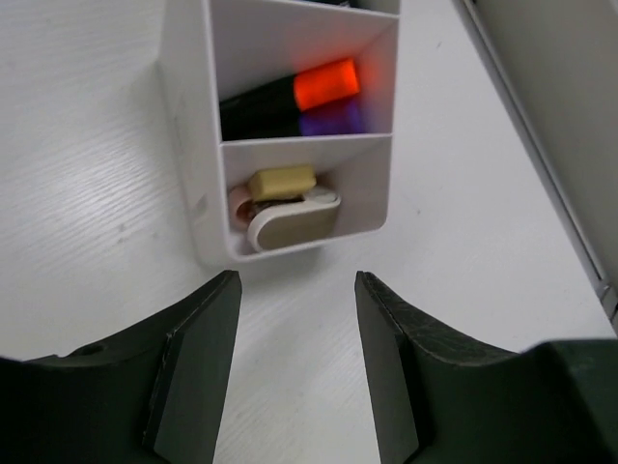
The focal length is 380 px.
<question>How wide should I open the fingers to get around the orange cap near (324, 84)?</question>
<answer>1.9 centimetres</answer>
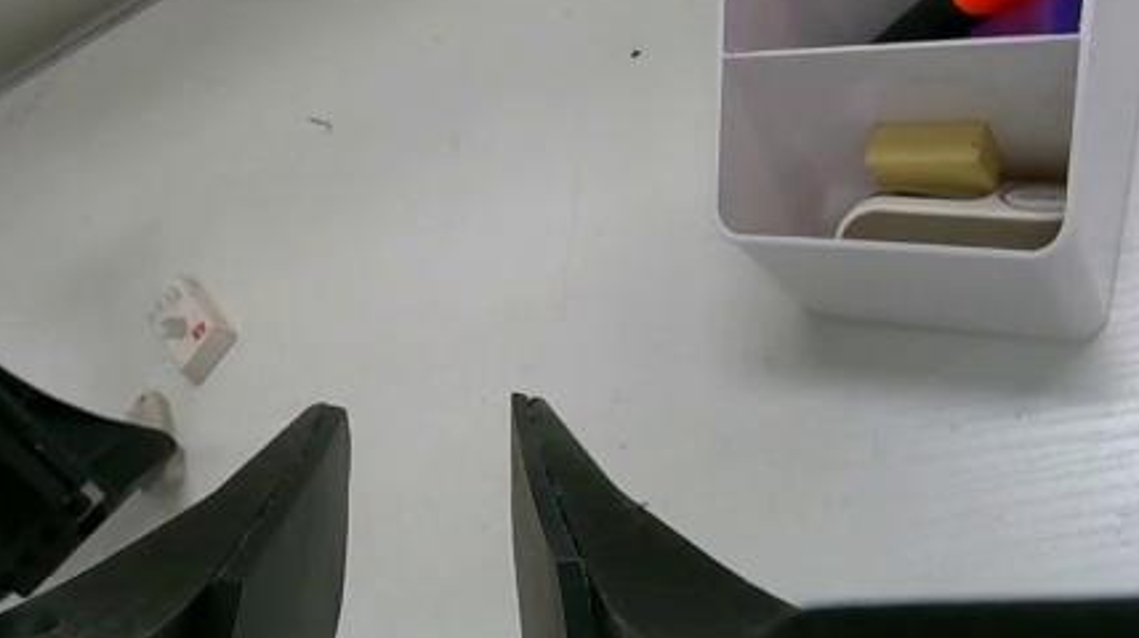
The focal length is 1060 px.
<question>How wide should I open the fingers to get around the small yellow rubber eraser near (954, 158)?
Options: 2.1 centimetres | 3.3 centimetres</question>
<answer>2.1 centimetres</answer>
